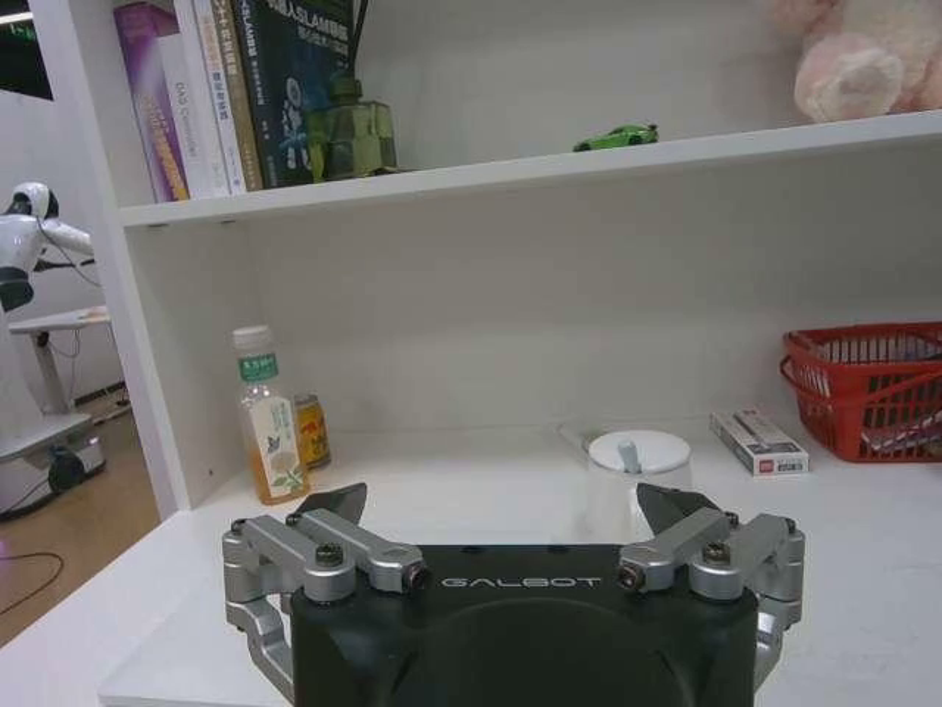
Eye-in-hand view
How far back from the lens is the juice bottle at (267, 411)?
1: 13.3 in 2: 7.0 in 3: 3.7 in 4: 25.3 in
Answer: 4
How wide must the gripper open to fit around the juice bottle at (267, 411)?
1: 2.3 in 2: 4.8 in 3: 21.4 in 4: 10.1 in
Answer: 1
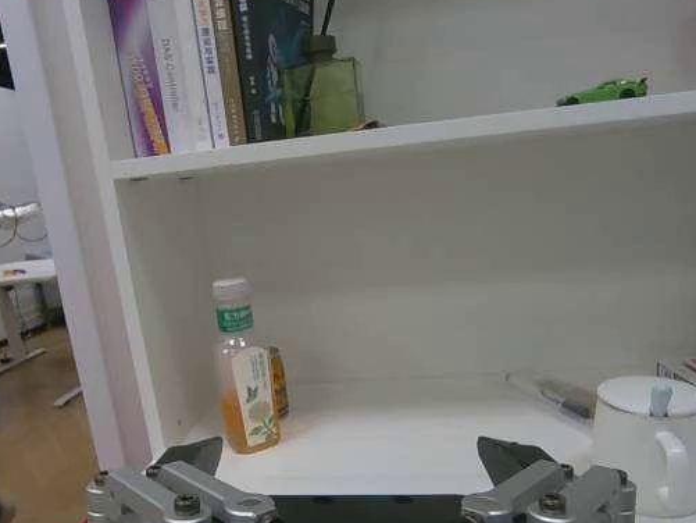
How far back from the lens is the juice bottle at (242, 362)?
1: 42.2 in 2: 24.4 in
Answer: 2
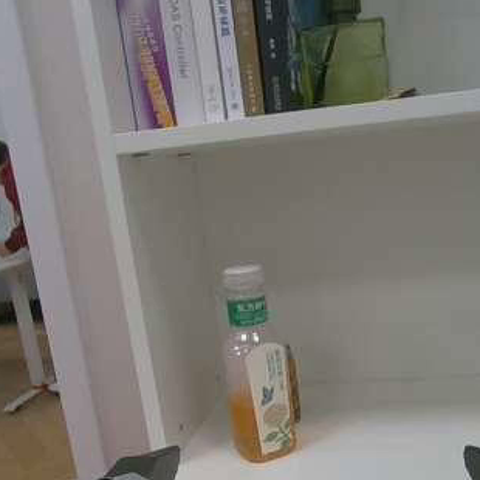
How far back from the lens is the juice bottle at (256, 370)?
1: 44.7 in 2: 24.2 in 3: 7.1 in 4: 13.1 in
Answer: 2
